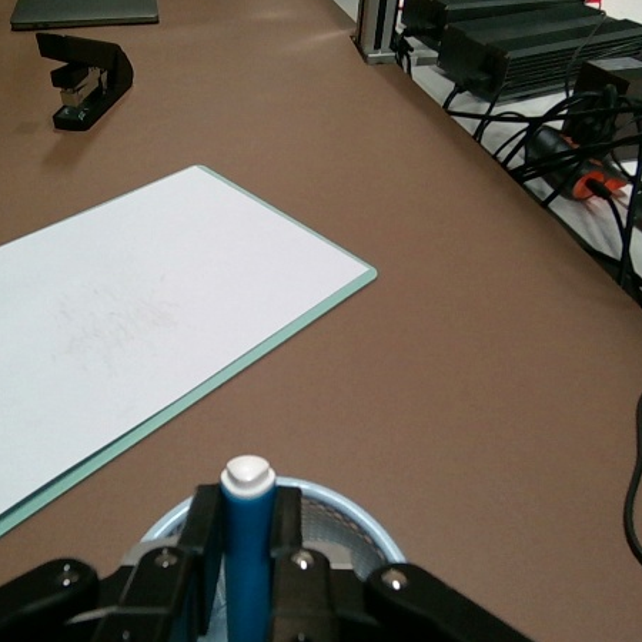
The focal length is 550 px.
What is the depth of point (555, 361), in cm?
35.4
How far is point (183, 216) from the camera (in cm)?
45.9
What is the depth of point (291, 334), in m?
0.365
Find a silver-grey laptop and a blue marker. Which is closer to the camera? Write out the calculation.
Silver-grey laptop: at (50, 2), depth ≈ 85.7 cm
Blue marker: at (247, 480), depth ≈ 14.8 cm
Compare the depths: 14.8 < 85.7
Closer: blue marker
